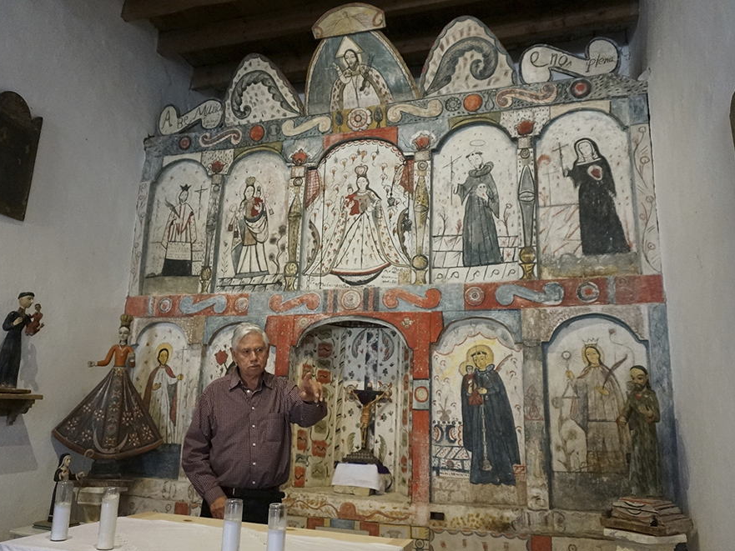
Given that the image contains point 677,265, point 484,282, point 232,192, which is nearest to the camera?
point 677,265

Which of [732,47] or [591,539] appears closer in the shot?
[732,47]

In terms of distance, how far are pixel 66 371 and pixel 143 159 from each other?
103 inches

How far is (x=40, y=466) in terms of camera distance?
5.58 metres

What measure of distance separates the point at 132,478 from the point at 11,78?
3899 mm

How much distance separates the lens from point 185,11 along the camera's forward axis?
7.13m

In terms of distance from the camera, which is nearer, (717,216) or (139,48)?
(717,216)

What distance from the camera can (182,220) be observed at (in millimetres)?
6821

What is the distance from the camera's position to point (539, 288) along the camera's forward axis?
544 centimetres

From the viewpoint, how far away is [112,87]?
6739mm

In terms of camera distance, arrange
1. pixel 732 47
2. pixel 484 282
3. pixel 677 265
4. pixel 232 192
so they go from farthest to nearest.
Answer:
pixel 232 192 → pixel 484 282 → pixel 677 265 → pixel 732 47

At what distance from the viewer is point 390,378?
6390 millimetres

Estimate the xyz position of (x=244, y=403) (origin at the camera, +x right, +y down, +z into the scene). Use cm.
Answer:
(-82, 85, 413)

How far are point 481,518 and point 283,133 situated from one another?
428 cm

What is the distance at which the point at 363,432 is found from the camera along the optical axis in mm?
6208

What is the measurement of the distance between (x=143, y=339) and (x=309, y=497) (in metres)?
2.49

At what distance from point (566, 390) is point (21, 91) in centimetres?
550

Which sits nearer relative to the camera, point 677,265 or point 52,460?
point 677,265

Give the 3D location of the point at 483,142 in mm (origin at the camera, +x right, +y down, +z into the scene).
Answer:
(1119, -1290, 6040)

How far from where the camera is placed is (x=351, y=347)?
6.60 m

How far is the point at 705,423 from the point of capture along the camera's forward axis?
4.10 m

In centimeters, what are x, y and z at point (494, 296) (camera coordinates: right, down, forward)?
(112, 19, 554)

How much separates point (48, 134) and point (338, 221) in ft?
9.52
